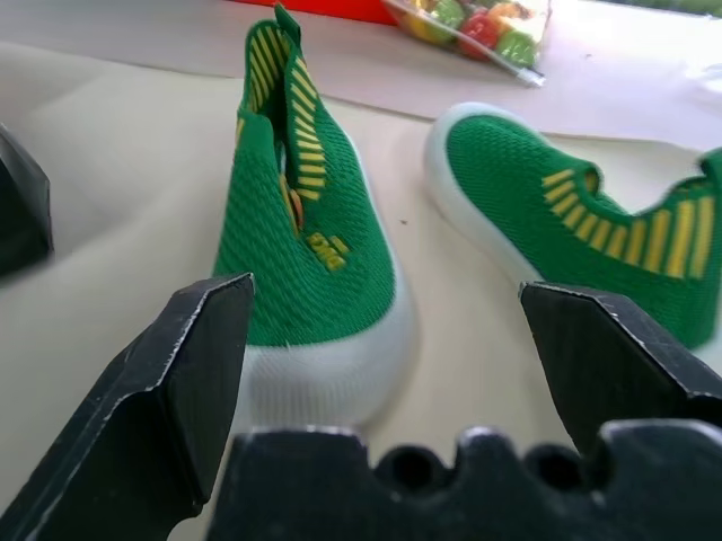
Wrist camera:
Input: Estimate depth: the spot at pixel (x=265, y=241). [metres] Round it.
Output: 0.13
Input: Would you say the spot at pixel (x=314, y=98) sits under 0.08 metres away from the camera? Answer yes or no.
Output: no
